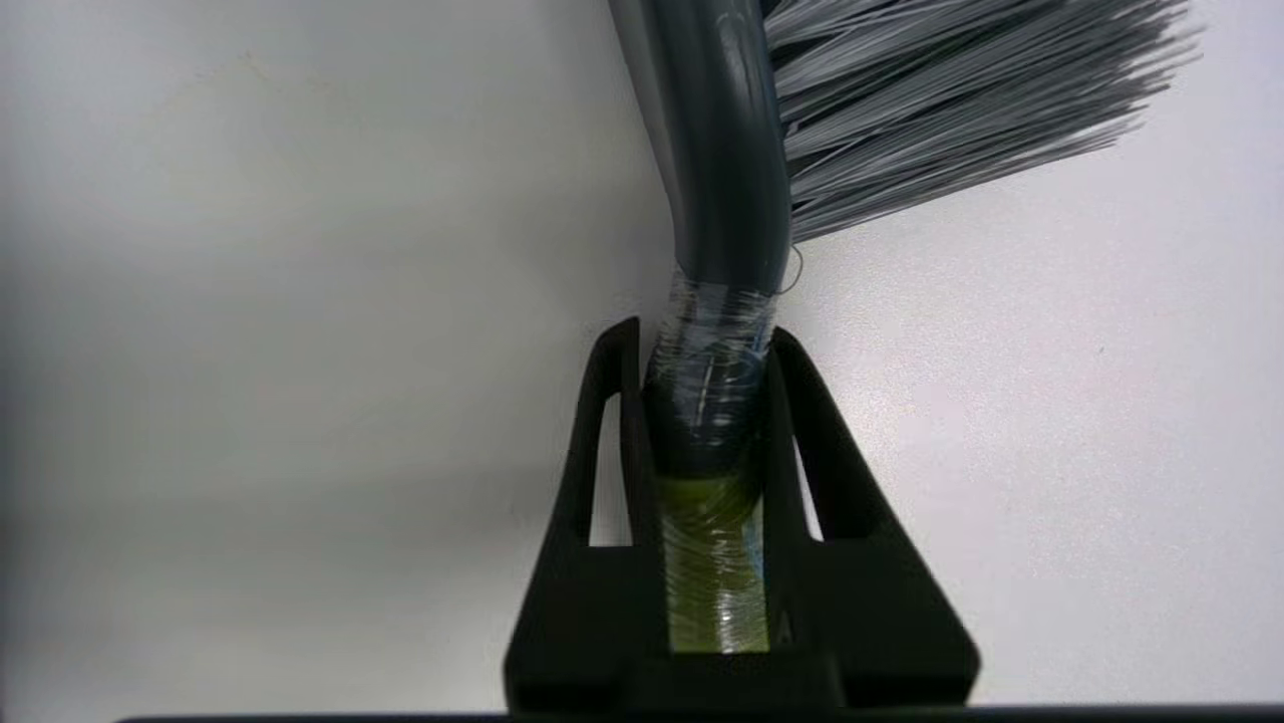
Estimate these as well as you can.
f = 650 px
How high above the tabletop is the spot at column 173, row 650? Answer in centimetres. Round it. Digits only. 0
